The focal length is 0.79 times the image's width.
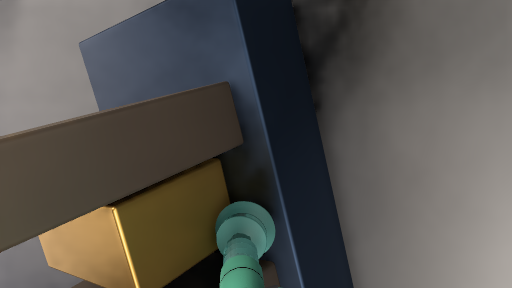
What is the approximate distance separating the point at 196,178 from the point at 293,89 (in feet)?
0.23

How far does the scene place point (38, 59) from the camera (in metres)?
0.44

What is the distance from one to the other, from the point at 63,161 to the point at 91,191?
0.01 meters

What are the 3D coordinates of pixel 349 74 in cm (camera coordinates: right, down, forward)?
(5.1, -3.8, 22.1)

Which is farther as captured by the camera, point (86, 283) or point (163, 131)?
point (86, 283)

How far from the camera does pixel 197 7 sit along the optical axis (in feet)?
0.68

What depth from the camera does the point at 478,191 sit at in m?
0.20

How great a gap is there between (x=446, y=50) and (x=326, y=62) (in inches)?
2.46

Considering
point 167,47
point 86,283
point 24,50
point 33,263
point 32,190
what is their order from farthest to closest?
point 33,263 → point 24,50 → point 86,283 → point 167,47 → point 32,190

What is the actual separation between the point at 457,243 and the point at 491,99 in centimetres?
7.7

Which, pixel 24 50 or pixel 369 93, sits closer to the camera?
pixel 369 93

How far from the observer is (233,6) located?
0.19 meters

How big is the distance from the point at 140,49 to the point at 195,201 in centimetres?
10.1

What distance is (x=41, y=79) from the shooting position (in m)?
0.45

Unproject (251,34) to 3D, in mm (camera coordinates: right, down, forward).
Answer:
(-2, -54, 200)

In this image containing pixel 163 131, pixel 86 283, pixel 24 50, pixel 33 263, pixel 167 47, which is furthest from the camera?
pixel 33 263

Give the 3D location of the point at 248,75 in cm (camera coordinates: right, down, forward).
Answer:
(-0.4, -3.4, 20.0)

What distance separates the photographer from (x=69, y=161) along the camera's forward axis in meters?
0.14

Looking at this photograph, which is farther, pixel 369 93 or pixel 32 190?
pixel 369 93

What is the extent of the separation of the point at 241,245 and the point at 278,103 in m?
0.07

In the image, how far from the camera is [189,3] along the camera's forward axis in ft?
0.69

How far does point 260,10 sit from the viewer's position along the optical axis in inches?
8.13

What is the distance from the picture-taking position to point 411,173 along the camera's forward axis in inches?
8.47
